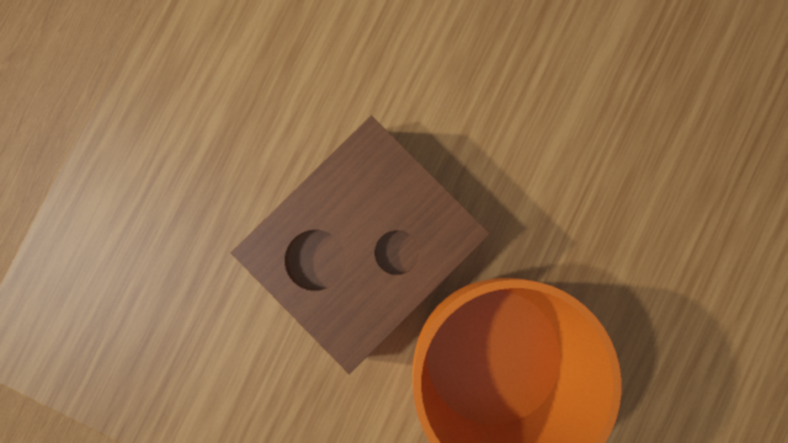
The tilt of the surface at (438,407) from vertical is 11 degrees.
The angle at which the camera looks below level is 88 degrees.
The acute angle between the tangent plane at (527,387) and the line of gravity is 90 degrees.
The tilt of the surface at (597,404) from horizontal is 88 degrees.
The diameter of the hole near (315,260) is 38 millimeters.
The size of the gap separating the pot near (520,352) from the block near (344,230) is 9 millimeters.
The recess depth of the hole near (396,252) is 10 millimeters.
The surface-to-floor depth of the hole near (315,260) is 11 millimeters.
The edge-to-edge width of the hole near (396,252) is 28 millimeters.
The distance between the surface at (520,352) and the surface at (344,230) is 151 millimeters.
